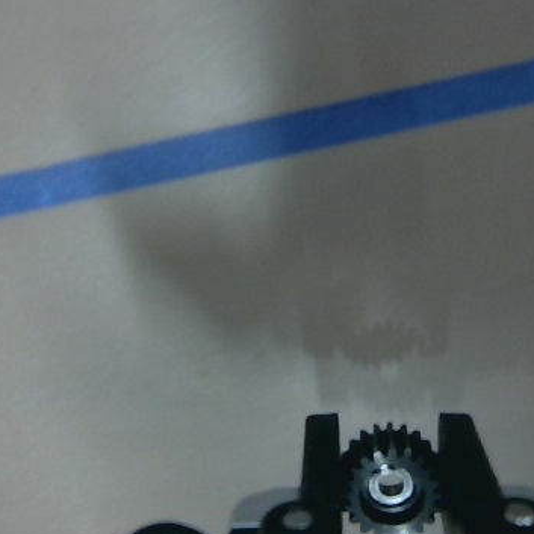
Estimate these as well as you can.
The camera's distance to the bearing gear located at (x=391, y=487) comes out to 15.1 centimeters.
